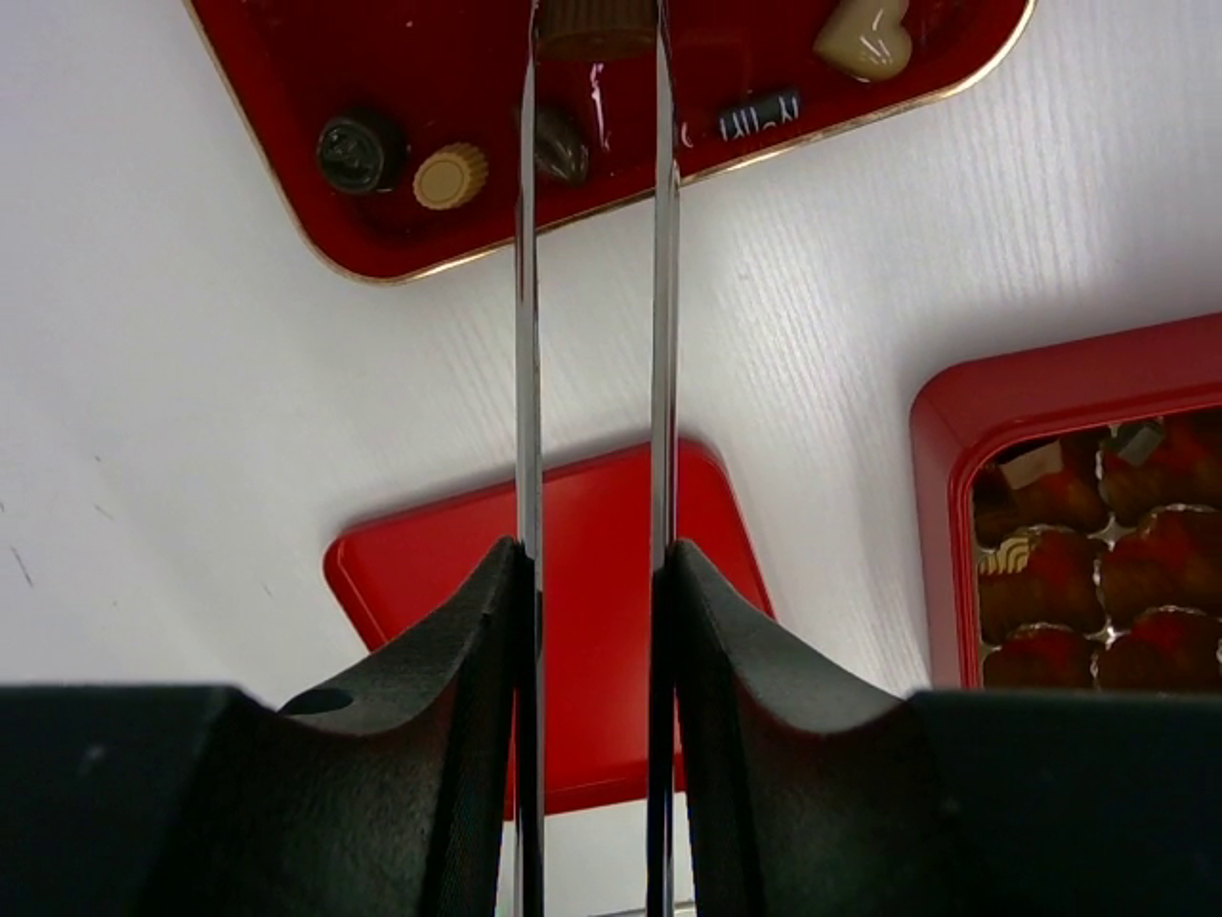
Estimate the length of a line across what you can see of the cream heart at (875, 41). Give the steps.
Real size ≈ 2.9 cm
Endpoints: (816, 41), (911, 41)
Size in the image = 911 - 816 = 95 px
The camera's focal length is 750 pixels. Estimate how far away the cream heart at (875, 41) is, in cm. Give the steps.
Depth = focal length × real size / size in the image = 750 × 2.9 / 95 = 22.9 cm
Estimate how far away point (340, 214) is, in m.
0.263
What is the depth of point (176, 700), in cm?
3.4
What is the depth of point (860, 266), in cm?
26.1
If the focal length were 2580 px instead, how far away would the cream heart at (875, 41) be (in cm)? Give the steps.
Depth = focal length × real size / size in the image = 2580 × 2.9 / 95 = 78.8 cm
